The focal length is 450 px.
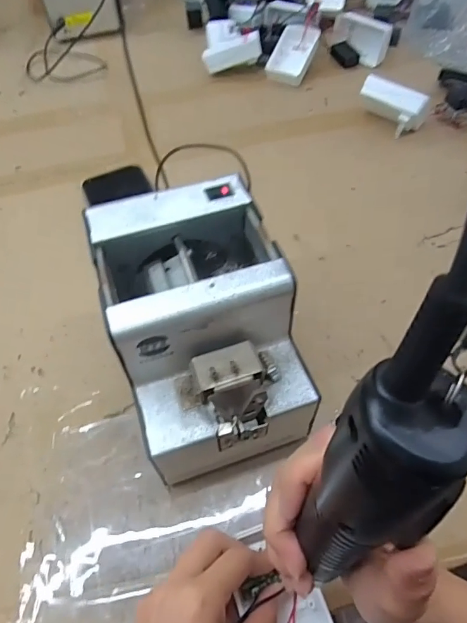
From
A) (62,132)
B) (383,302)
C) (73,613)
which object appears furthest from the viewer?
(62,132)

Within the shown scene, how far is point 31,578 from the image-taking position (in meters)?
0.324

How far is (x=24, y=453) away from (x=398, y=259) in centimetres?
41.4

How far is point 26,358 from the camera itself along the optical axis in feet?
1.398

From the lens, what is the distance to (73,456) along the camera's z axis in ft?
1.222

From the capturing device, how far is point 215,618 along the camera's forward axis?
0.243m

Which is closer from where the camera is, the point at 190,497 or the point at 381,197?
the point at 190,497

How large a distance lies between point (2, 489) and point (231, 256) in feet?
0.877

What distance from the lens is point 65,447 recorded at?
376 millimetres

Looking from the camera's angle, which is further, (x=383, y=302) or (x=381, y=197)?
(x=381, y=197)

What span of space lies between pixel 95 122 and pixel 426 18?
1.891 ft

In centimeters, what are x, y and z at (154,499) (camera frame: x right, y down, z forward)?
(-6.3, 14.8, 35.1)

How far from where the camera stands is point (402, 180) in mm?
565

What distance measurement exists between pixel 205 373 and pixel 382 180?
396 mm

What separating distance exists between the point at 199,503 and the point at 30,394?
0.184 metres

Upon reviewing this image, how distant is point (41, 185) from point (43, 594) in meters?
0.456

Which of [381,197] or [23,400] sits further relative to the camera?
[381,197]

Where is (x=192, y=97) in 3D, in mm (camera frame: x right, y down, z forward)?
(-62, -326, 678)

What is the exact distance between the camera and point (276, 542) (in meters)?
0.223

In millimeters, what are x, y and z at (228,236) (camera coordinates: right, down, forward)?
(-4, -60, 355)

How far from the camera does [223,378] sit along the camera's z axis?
0.298m

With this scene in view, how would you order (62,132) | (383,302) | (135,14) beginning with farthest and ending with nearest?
1. (135,14)
2. (62,132)
3. (383,302)

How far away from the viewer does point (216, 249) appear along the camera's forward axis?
374 mm
